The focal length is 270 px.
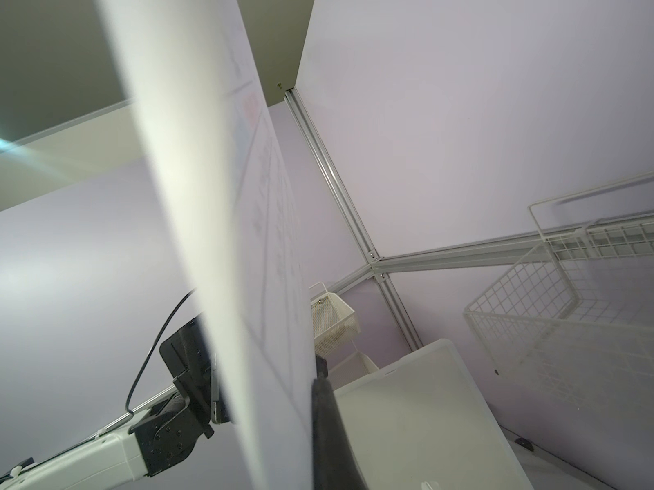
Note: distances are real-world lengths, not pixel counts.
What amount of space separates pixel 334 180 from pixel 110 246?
59.8 cm

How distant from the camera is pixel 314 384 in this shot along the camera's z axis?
0.296 ft

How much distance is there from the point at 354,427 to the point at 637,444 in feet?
1.245

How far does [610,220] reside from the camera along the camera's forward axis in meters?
0.304

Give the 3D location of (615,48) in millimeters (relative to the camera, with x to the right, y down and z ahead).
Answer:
(247, -157, 250)

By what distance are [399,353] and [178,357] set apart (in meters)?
0.645

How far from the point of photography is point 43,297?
58.8cm

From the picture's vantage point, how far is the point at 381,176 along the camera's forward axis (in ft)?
2.055

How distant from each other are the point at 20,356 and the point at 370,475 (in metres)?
0.760

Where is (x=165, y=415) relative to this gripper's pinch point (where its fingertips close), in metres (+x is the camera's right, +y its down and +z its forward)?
(-0.188, 0.142, 0.225)

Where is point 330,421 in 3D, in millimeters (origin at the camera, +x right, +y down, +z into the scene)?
(0, 44, 75)

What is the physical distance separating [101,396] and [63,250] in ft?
1.073

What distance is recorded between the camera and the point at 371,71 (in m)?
0.511

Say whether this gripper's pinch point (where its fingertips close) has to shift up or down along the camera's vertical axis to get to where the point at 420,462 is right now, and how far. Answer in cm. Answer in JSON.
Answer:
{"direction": "down", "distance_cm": 26.0}

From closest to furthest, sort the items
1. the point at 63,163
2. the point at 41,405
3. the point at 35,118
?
the point at 41,405
the point at 35,118
the point at 63,163

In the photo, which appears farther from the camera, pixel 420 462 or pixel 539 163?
pixel 420 462

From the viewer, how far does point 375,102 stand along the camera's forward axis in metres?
0.538

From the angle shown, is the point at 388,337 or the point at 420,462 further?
the point at 388,337

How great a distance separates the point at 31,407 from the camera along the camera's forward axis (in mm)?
562

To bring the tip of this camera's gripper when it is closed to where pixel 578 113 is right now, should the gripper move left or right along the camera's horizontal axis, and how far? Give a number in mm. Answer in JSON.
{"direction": "right", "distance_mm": 257}

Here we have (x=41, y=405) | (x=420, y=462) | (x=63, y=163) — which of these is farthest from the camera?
(x=63, y=163)

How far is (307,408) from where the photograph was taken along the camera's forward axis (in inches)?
3.12

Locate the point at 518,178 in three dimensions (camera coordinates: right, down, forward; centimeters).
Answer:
(24.6, -8.1, 37.2)

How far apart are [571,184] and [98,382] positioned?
0.915 meters

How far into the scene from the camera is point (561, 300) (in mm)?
353

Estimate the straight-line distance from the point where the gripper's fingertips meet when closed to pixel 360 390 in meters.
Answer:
0.413

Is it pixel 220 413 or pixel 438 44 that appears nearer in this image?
pixel 220 413
